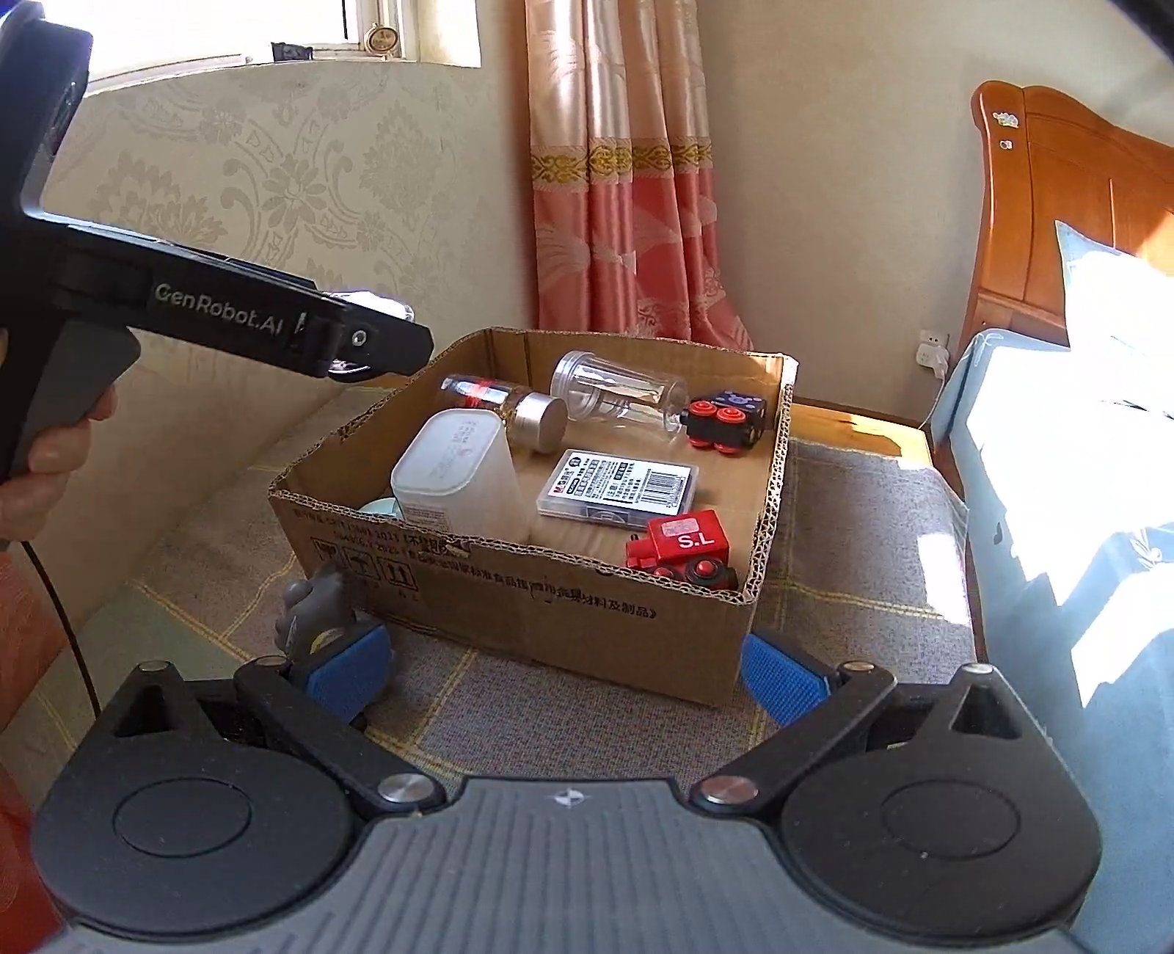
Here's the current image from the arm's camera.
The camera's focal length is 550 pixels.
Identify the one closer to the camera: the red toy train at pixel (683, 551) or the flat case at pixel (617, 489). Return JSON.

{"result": "red toy train"}

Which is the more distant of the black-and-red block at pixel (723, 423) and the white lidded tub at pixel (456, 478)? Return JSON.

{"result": "black-and-red block"}

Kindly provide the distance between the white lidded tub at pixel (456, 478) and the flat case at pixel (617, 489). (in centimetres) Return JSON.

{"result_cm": 12}

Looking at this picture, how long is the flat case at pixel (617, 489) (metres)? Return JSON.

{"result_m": 0.09}

